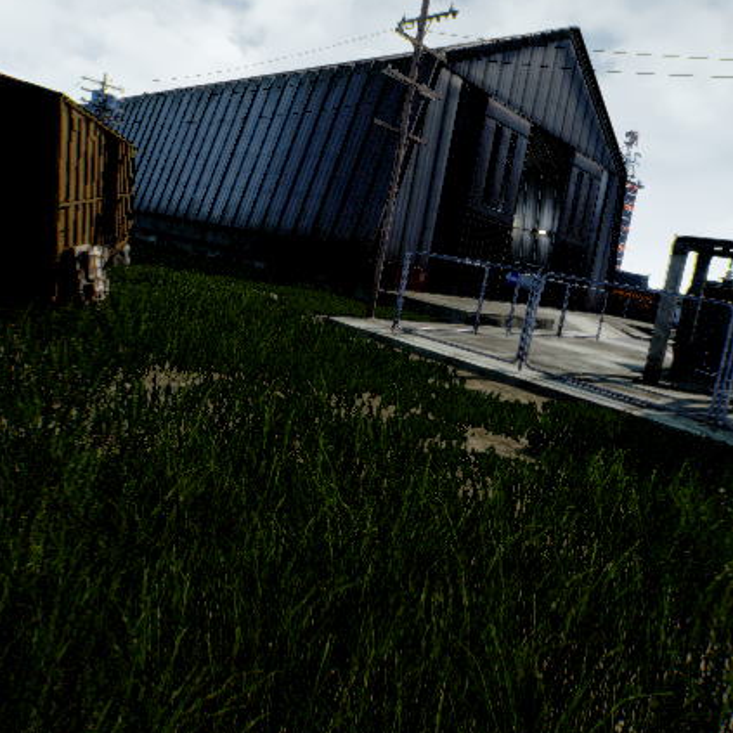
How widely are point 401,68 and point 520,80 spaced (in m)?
7.79

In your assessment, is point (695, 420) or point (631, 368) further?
point (631, 368)

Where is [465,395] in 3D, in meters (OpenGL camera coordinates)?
(1.56, -0.44, -8.66)

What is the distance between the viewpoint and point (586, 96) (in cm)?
3356

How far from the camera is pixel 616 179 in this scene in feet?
129

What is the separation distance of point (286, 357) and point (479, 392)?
3121 mm

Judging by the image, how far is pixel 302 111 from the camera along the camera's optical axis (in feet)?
96.5

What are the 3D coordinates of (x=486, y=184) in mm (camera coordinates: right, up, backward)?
(6650, 10104, -29522)

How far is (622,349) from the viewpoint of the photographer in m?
21.5

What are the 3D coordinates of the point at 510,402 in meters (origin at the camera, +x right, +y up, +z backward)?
(2.39, -0.58, -9.12)

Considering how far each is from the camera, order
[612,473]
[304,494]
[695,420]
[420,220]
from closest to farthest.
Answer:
[304,494] < [612,473] < [695,420] < [420,220]

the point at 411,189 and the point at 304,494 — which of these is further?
the point at 411,189

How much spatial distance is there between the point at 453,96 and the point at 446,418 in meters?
22.6

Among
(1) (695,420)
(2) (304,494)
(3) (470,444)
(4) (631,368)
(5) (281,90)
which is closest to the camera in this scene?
(2) (304,494)

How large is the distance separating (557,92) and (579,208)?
26.9ft

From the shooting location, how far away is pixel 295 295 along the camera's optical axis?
65.7 feet

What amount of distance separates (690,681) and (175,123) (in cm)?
4473

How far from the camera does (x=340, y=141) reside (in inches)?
1057

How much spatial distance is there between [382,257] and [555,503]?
12.8 m

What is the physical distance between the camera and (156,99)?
4316 centimetres

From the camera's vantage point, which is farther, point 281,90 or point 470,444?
point 281,90

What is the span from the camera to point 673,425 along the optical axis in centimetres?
904

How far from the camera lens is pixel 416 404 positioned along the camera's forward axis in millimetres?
7882
